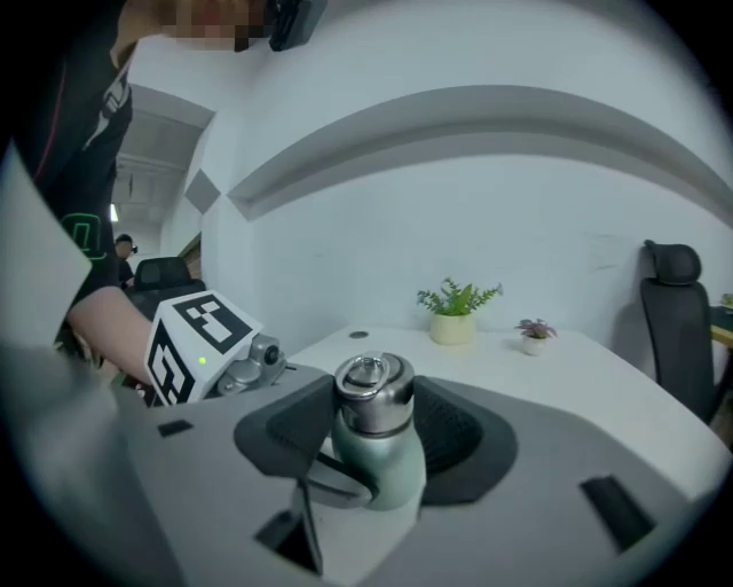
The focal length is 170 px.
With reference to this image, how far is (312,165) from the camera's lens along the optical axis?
66.8 cm

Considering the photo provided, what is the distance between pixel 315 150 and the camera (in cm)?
57.4

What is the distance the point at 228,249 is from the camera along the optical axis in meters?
0.804

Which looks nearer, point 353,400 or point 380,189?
point 353,400

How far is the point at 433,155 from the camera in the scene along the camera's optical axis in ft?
1.559

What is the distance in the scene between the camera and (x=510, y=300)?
450mm

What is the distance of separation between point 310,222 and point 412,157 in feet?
1.592

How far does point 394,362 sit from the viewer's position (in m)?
0.115

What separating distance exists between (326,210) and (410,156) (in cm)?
38.4

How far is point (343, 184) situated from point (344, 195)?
5.2cm

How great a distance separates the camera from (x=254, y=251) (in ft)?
2.951

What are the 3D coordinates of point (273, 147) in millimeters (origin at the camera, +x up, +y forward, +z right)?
(630, 557, -425)

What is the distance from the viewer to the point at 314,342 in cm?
78.0

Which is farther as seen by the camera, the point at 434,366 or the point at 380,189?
the point at 380,189

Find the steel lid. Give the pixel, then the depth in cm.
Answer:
(373,390), 10.0 cm

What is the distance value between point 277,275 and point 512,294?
100.5cm

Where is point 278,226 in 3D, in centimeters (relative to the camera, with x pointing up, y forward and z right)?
(33.8, 79.1, -47.2)

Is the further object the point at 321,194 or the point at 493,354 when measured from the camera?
the point at 321,194
